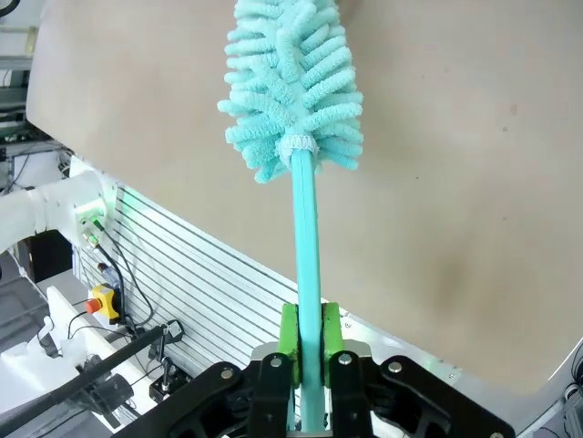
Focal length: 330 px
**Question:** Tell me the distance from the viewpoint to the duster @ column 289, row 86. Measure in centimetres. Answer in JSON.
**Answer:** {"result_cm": 13.8}

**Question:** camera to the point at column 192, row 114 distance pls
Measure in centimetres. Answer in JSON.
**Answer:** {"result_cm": 45.0}

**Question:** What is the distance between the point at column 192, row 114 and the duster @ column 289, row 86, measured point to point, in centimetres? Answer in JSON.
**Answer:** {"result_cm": 35.3}

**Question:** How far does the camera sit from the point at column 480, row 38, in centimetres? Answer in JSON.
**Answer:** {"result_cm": 24.5}

